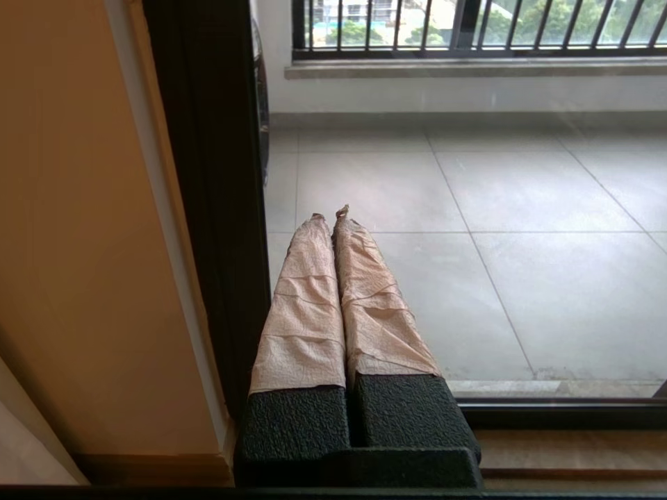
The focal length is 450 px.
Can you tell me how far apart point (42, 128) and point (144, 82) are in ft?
0.386

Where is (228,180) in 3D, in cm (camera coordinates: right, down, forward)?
(-14.2, -9.3, 60.0)

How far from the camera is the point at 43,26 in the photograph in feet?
1.250

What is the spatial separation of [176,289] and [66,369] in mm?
294

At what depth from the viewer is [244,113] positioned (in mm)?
543

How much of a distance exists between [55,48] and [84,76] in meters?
0.032

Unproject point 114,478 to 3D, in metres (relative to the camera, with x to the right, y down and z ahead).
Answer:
(-0.466, 0.488, 0.909)

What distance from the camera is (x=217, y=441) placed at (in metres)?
0.841

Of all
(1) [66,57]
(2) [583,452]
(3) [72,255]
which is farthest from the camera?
(2) [583,452]

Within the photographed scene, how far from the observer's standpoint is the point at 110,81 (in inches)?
16.29

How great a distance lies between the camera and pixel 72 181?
1.580 ft

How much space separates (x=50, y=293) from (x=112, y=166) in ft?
0.819

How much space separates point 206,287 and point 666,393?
992 millimetres

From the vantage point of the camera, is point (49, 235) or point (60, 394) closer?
point (49, 235)

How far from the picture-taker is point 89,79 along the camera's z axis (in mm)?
412

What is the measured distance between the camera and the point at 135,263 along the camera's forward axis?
1.831 feet

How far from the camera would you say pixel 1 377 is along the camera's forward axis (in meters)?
0.629

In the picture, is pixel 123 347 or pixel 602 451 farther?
pixel 602 451

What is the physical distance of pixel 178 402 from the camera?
2.492 feet

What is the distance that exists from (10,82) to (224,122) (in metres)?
0.226

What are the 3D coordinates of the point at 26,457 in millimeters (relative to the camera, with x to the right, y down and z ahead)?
(-497, 336, 677)

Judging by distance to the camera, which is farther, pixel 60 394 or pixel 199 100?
pixel 60 394

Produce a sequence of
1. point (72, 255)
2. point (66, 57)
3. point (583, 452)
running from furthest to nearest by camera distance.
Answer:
point (583, 452), point (72, 255), point (66, 57)
